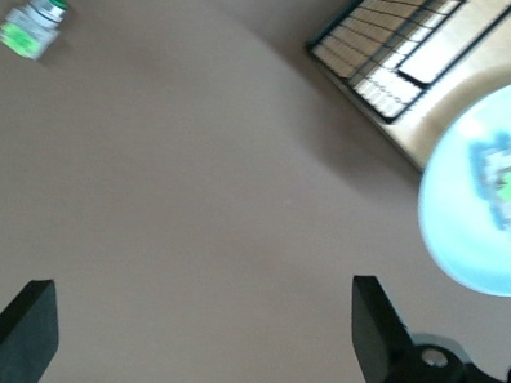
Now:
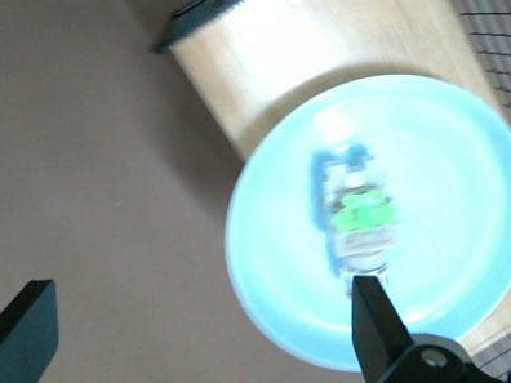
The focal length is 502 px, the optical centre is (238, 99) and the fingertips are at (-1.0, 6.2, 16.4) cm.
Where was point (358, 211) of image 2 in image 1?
out of view
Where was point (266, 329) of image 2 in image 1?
[457, 277]
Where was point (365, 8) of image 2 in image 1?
[492, 31]
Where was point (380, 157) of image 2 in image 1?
out of view
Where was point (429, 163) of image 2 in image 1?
out of view
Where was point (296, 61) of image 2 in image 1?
[445, 81]
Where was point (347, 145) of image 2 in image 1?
[494, 134]
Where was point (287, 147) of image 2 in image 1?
[451, 146]
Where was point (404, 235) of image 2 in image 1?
out of view
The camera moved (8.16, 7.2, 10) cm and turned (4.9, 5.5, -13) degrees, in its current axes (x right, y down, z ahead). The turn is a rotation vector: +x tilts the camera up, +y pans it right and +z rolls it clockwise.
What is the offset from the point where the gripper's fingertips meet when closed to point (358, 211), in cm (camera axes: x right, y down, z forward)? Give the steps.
In image 1: out of view, so can't triangulate
Depth ≈ 27.4 cm
Right of the camera = (x − centre x) × depth ÷ focal length = (358 − 238) × 27.4 ÷ 502 = 6.5 cm
Down from the camera = (y − centre y) × depth ÷ focal length = (211 − 99) × 27.4 ÷ 502 = 6.1 cm
Offset = (right, down, depth) − fingertips = (6.5, 6.1, 27.4) − (-1.0, 6.2, 16.4) = (7.5, -0.1, 11.0) cm
Between the fingers? no
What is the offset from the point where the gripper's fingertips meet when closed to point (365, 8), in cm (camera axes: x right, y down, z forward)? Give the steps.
In image 1: (492, 31)
Lens distortion: small
Without the rotation = (492, 31) rotated by (-4.9, -5.5, 13) degrees = (437, 127)
Parallax in y = 127 − 8 = 119 px
Pixels from centre = 127 − 99 = 28 px
Depth = (focal length × move down − pixels from centre × move ahead) ÷ parallax = (502 × 7.2 − 28 × 10) ÷ 119 = (3614.4 − 280) ÷ 119 = 3334.4 ÷ 119 = 28.0 cm
Right of the camera = (x − centre x) × depth ÷ focal length = (365 − 238) × 28.0 ÷ 502 = 7.1 cm
Down from the camera = (y − centre y) × depth ÷ focal length = (8 − 99) × 28.0 ÷ 502 = -5.1 cm
Offset = (right, down, depth) − fingertips = (7.1, -5.1, 28.0) − (-1.0, 6.2, 16.4) = (8.1, -11.3, 11.6) cm
Between the fingers? no
